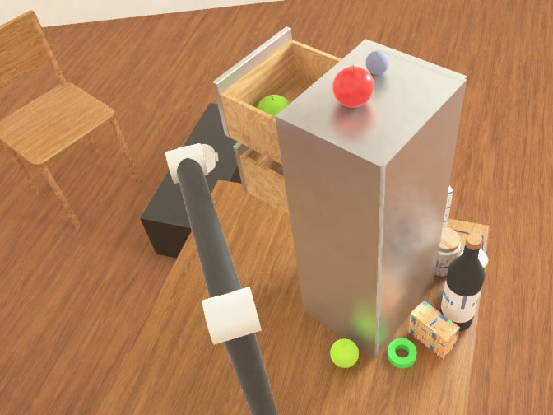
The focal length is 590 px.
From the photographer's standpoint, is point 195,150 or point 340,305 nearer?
point 195,150

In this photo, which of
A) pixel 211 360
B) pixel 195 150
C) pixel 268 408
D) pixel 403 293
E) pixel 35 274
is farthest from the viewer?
pixel 35 274

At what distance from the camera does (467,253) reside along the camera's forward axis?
115.2cm

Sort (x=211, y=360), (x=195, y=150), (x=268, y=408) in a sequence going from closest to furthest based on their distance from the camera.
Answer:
(x=268, y=408)
(x=195, y=150)
(x=211, y=360)

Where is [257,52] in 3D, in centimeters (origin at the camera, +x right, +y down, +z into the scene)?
(-3.6, -29.3, 111.0)

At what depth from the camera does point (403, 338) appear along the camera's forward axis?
1317mm

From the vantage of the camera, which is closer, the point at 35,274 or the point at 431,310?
the point at 431,310

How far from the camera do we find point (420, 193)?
1040 millimetres

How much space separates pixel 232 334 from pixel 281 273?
793 mm

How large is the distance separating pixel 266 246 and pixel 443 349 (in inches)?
20.94

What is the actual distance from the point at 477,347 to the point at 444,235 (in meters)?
1.084

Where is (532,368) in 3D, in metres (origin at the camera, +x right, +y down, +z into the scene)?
(0.969, 0.610, 2.184)

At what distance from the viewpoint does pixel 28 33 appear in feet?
8.770

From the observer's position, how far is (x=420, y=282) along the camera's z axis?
1.318m

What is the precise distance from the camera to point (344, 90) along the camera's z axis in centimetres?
90.9

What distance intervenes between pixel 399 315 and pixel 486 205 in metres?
1.599

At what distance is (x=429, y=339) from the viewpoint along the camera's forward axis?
128.5cm

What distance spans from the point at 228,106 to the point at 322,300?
1.596ft

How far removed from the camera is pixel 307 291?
1329 millimetres

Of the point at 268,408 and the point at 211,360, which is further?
the point at 211,360

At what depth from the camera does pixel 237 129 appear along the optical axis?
1120 mm

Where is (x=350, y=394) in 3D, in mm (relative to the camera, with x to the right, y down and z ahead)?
(162, 406, 1266)

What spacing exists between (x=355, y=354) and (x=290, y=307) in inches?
8.57
